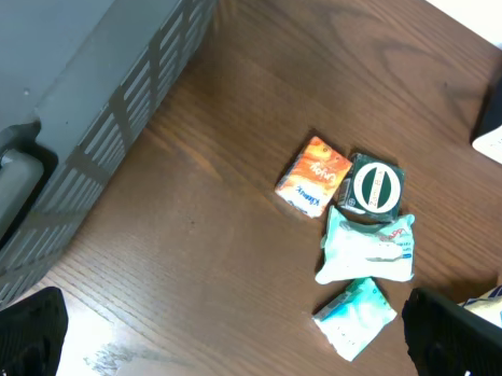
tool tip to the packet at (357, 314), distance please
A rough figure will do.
31 cm.
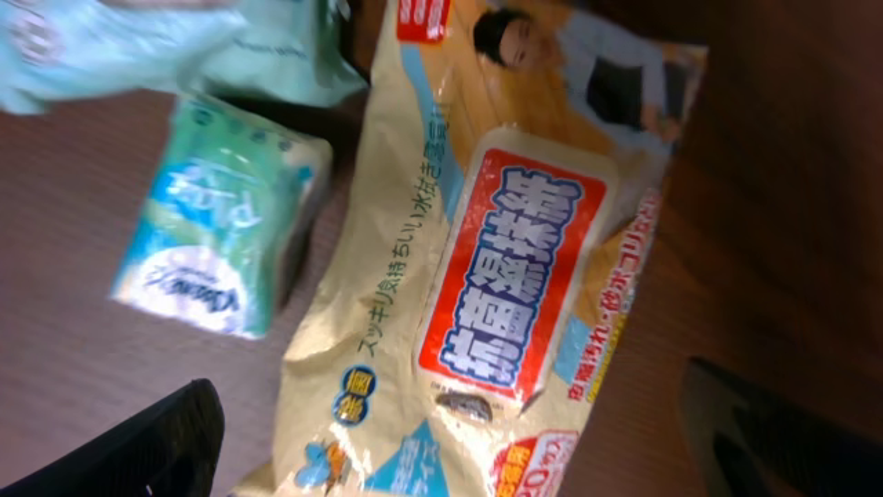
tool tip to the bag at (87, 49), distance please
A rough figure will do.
14 cm.
